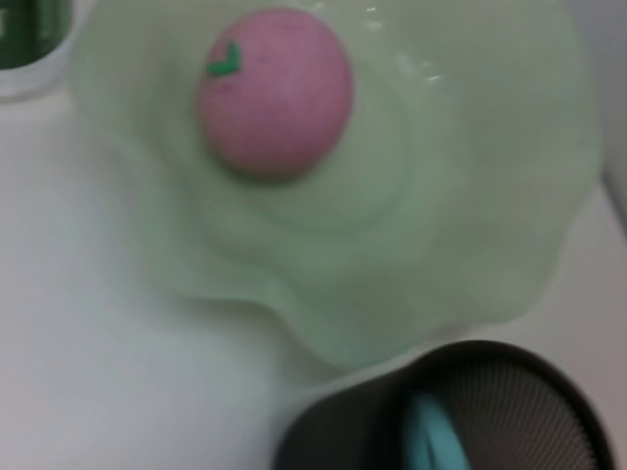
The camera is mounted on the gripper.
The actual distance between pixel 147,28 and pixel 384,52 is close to 0.119 metres.
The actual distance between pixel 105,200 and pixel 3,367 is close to 0.077 metres.
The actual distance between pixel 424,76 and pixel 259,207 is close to 0.108 metres.
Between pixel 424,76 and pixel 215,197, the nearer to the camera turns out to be pixel 215,197.
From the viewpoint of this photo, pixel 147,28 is 0.302 metres away.
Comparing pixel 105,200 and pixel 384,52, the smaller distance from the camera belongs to pixel 105,200.
